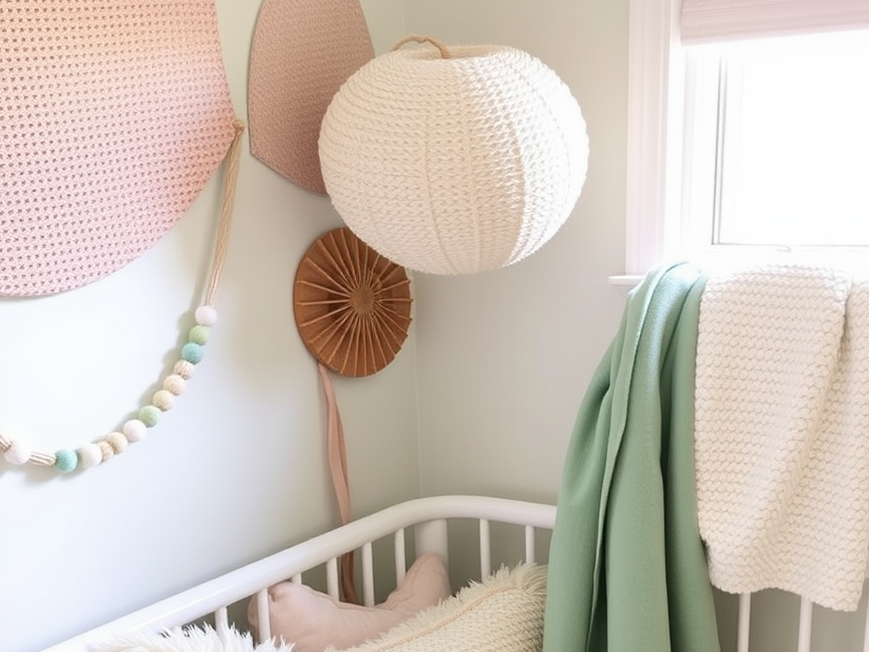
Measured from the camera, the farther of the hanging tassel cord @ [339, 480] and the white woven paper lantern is the hanging tassel cord.
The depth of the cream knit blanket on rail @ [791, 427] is 2.1m.
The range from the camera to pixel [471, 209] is 2.2m.
